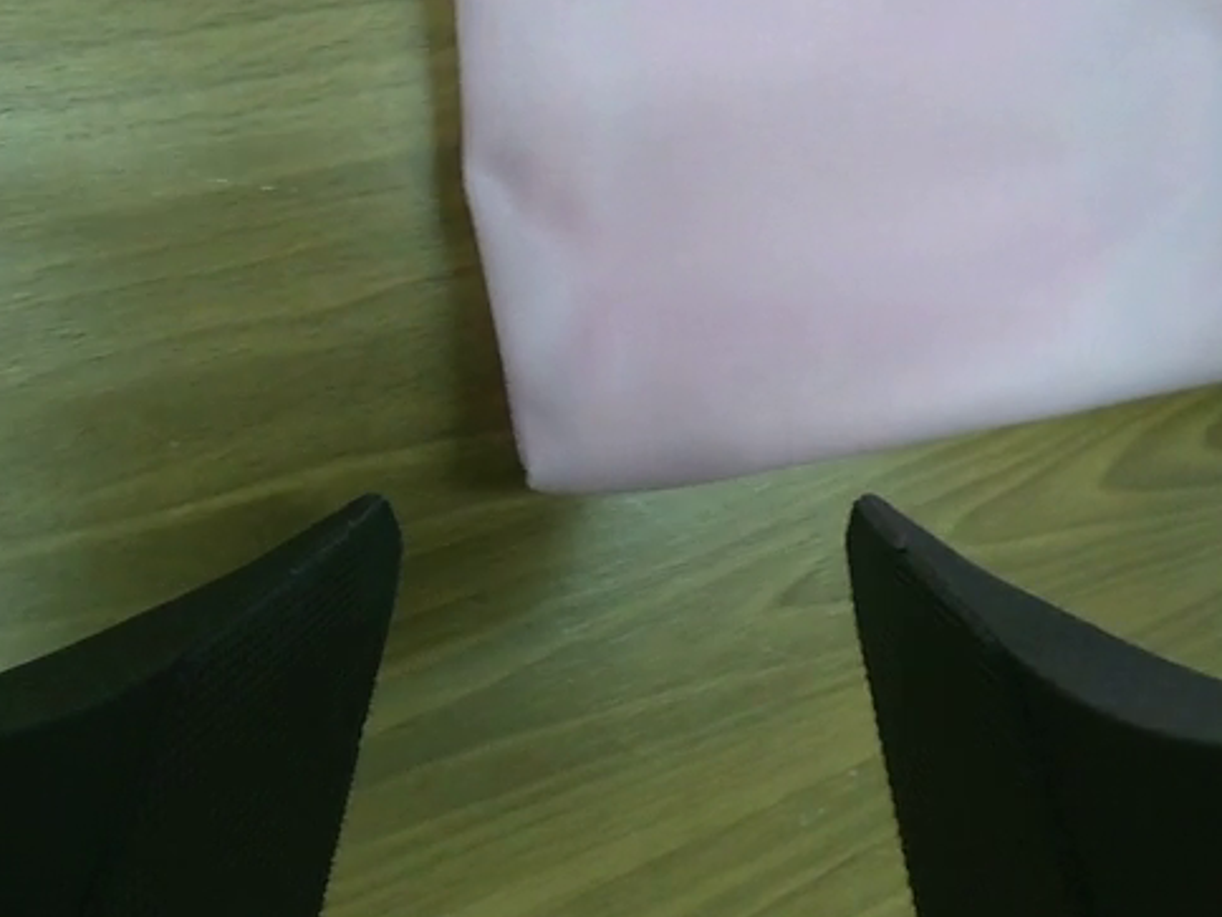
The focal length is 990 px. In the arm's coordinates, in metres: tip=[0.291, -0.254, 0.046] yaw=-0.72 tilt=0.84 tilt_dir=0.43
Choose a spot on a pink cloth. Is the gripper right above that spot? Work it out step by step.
Pink cloth: pixel (912, 107)
Going straight down, the gripper lands at: (567, 490)
Gap right in the image ≈ 0.070 m
Gap up in the image ≈ 0.068 m
Image right, in the arm's axes = (cos(yaw), sin(yaw)) = (cos(-0.72), sin(-0.72)) = (0.752, -0.659)
Image up, in the arm's axes = (-sin(yaw), cos(yaw)) = (0.659, 0.752)
Move = gap right × image right + gap up × image up = 0.070 × (0.752, -0.659) + 0.068 × (0.659, 0.752) = (0.097, 0.005) m
New position = tip + move = (0.291, -0.254) + (0.097, 0.005) = (0.388, -0.249) m
Length of the move = √(0.097² + 0.005²) = 0.097 m
Lined up (within 0.02 m)? 0.097 ≥ 0.02, so no
